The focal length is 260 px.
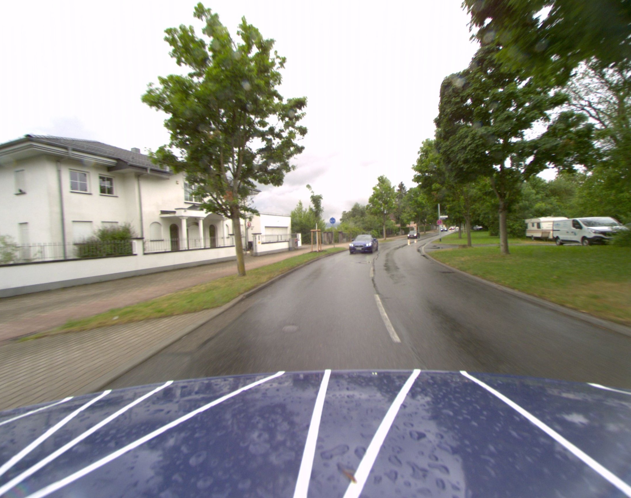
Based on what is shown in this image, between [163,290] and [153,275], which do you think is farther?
[153,275]

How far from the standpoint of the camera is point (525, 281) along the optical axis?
23.7ft

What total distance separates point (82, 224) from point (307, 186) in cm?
1405

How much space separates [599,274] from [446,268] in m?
4.94

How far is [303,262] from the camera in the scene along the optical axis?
46.9 feet

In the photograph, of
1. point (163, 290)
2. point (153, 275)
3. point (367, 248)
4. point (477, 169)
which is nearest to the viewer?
point (163, 290)

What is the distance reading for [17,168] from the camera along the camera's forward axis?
15.1m

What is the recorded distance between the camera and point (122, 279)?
12.1 metres

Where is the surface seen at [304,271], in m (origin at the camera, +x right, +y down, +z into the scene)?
(-0.44, 1.02, 12.02)

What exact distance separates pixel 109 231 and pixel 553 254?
893 inches

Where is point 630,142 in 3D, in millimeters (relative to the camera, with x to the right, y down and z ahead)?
(13871, -4685, 10665)

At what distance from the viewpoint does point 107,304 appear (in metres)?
8.29

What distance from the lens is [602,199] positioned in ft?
99.3

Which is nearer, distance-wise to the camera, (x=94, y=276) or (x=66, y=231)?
(x=94, y=276)

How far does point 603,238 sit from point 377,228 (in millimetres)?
37641

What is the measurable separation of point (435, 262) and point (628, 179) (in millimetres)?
8383

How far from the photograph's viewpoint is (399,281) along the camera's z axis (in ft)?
28.6

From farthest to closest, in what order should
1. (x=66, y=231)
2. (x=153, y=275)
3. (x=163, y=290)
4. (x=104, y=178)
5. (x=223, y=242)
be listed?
(x=223, y=242) > (x=104, y=178) > (x=66, y=231) > (x=153, y=275) > (x=163, y=290)

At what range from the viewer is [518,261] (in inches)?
421

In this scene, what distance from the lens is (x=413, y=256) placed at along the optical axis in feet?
55.2

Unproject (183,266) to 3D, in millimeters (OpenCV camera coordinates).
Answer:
(-7121, 928, 14836)

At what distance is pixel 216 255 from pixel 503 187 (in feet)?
53.3

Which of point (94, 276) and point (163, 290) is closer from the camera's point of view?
point (163, 290)
